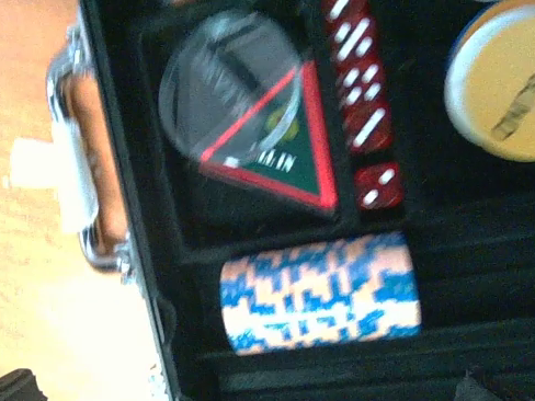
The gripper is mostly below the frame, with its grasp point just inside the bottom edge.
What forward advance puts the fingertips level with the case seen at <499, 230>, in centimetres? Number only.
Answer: 8.3
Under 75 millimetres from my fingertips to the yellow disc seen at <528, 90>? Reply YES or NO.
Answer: NO
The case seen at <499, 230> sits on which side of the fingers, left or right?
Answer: right
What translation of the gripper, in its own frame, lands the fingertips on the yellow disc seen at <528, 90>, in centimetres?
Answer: right: 9.6 / up: 5.5 / forward: 8.4
